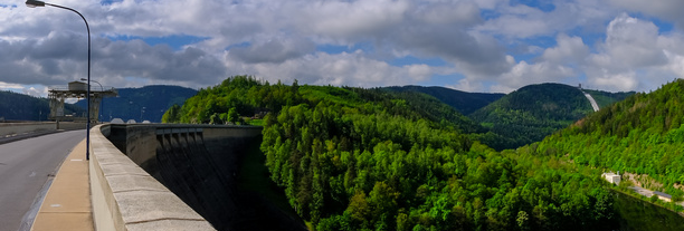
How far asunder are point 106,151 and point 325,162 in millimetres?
67686

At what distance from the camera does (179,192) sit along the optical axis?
40.2m

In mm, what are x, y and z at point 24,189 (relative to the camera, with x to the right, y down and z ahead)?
(-8622, 1995, 13533)

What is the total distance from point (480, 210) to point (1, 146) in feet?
184

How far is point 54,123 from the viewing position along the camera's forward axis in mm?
62479

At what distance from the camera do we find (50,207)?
10080 mm

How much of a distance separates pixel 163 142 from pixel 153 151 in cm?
854

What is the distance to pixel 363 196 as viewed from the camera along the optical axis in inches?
2659

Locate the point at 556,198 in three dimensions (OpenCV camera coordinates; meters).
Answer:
(27.88, 11.68, 87.93)

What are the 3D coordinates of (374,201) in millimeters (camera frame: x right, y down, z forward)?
(2671, 9934, 67080)

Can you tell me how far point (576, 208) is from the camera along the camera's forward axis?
86413 mm

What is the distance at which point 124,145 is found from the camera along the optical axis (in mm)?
29434

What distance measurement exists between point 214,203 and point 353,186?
2556cm

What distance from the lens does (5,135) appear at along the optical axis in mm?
37536

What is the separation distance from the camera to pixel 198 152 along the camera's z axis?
61.4 m

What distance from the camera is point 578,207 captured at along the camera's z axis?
87.0 m
